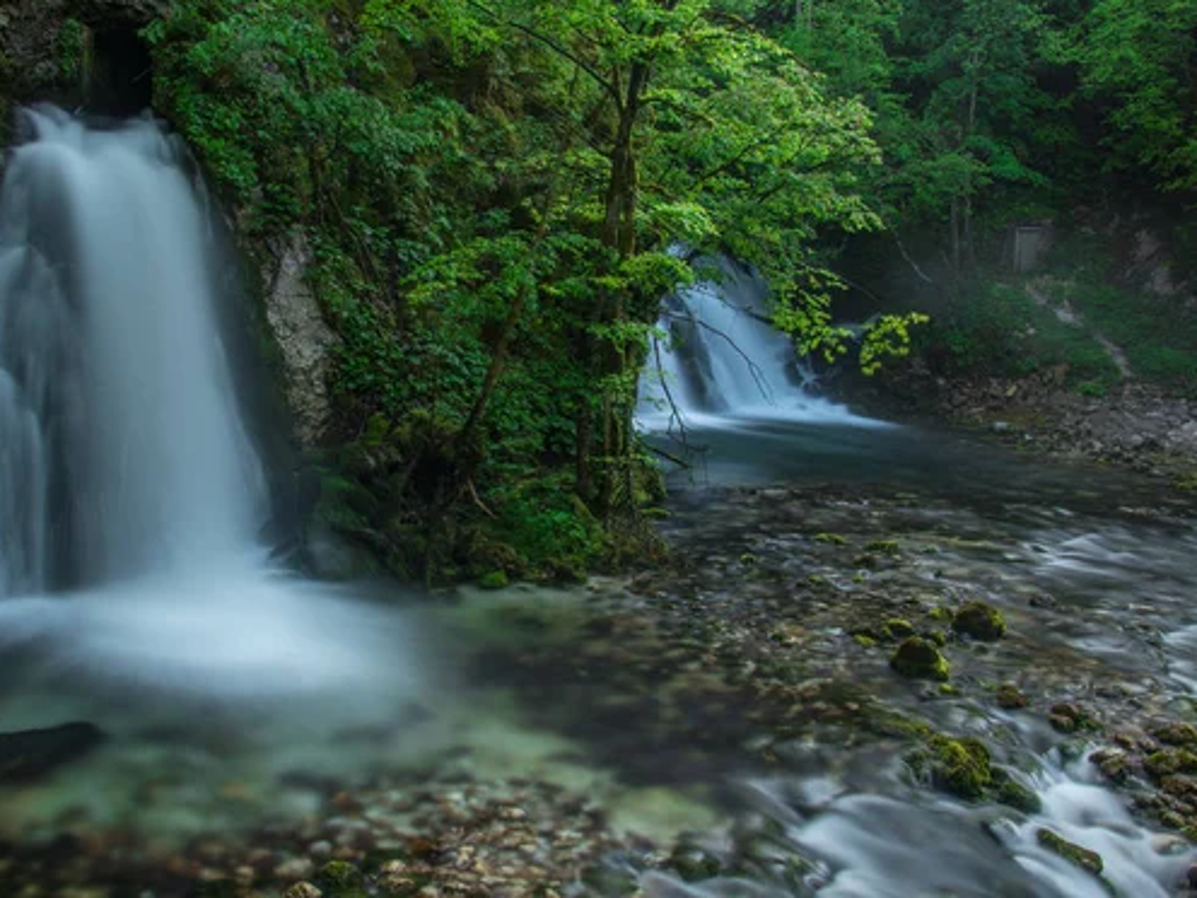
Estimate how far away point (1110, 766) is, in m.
5.06
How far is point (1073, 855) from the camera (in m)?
4.34
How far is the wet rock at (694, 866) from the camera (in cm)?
413.3
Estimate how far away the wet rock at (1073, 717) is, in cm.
555.1
